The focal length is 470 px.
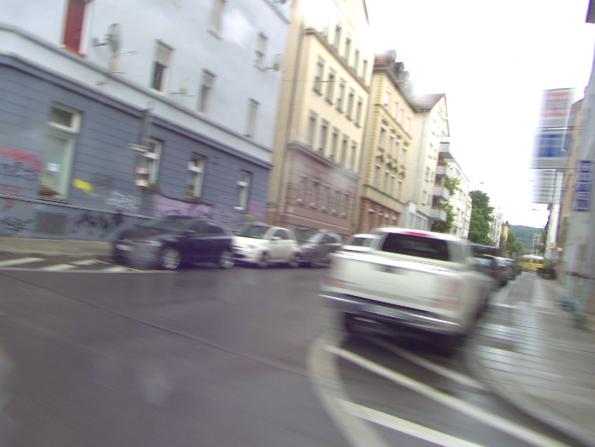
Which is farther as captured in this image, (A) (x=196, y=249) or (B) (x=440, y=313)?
(A) (x=196, y=249)

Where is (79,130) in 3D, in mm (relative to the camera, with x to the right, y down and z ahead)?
(-6736, -2773, 14091)

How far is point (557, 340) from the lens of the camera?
31.1 ft

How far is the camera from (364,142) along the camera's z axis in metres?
39.7

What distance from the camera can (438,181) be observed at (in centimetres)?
6513

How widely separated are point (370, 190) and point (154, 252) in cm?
2987

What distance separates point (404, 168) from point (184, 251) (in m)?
38.5

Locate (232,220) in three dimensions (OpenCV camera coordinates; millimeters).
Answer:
(-3064, -116, 22063)

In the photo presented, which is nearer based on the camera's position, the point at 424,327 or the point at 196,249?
the point at 424,327

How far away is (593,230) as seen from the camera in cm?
1866

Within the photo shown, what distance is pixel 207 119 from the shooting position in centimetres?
1947

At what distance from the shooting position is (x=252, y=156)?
23077 millimetres

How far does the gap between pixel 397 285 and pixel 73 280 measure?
596cm

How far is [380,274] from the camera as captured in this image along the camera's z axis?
21.7 ft

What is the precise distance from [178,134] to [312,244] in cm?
694

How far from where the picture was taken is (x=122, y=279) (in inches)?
380

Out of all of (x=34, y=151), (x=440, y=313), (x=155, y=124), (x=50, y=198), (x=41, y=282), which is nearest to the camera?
(x=440, y=313)

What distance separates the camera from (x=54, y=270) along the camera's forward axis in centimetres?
956

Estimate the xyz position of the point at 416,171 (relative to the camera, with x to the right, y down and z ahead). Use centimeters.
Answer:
(1376, -582, 5621)

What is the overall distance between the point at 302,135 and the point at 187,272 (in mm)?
16749

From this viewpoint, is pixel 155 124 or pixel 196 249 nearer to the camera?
pixel 196 249

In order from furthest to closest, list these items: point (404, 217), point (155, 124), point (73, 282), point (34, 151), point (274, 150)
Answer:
point (404, 217) > point (274, 150) > point (155, 124) > point (34, 151) > point (73, 282)

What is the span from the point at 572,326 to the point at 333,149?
2195cm
